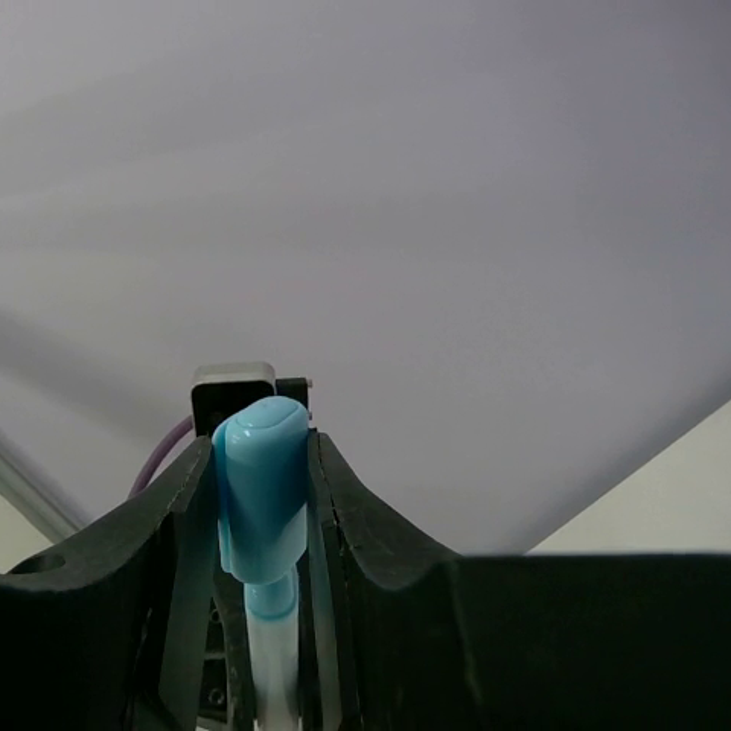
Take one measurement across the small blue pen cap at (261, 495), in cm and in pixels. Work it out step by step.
Real size ≈ 4.5 cm
Edges: (261, 401), (261, 584)
Size in the image = 584 - 401 = 183 px
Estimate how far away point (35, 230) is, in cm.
66.2
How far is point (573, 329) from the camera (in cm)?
63.5
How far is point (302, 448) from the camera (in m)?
0.137
